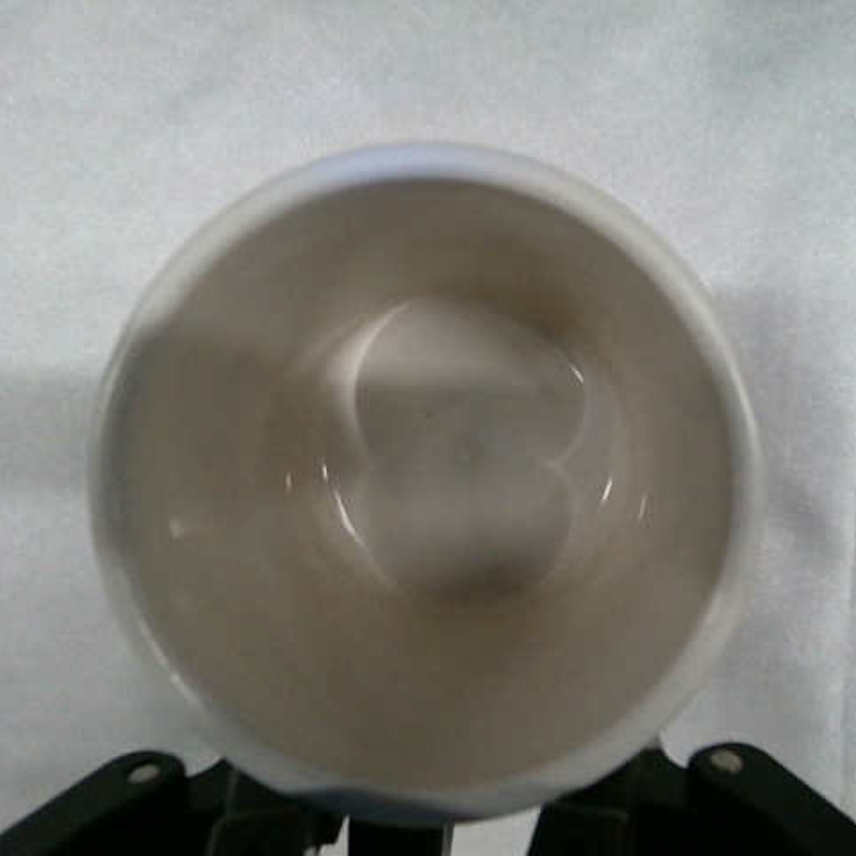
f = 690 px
Prompt: Wider than 4cm? I mean the white mug at (428, 500).
Response: yep

Prompt: If you measured straight from the shiny white cloth at (95, 125) to the white mug at (428, 500) with a ruler, what would you get?
Response: Around 13.3cm.

